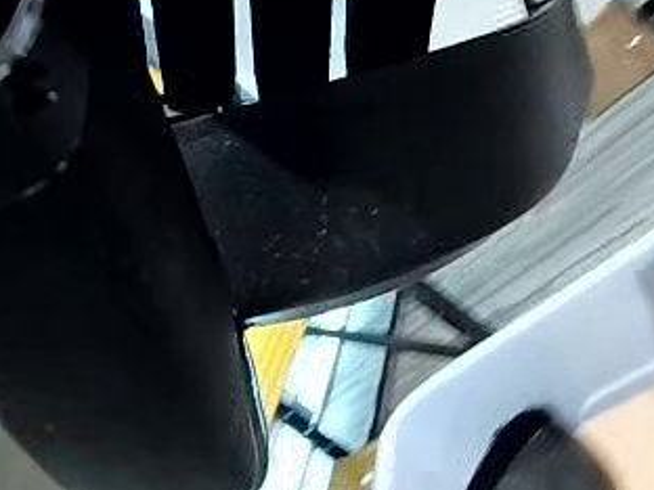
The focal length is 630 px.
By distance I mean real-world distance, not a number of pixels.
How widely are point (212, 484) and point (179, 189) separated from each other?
41 millimetres

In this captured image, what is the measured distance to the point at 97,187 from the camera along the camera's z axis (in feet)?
0.190

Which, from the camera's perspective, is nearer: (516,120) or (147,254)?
(147,254)

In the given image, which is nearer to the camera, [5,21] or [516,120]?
[5,21]

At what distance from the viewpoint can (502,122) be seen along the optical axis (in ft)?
0.299

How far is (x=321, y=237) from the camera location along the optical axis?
0.082 metres

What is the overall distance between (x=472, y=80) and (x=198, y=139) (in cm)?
3.8

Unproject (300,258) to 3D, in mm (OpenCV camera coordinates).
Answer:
(-4, 2, 82)

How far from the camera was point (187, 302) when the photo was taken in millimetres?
70

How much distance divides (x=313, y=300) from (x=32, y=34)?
0.158 feet

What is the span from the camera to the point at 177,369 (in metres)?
0.072

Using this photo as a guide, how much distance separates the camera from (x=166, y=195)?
0.214 feet

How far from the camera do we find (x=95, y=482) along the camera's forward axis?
0.253 feet

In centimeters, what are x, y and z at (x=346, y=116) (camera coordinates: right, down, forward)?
(0.2, -1.6, 8.1)

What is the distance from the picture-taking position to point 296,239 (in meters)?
0.082

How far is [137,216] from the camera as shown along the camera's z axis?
62 mm

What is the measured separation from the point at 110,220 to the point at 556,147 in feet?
0.225

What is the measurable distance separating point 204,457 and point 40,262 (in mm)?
35

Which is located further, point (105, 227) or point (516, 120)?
point (516, 120)

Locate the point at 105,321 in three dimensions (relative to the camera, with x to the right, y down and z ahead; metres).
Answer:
(-0.024, 0.008, 0.065)
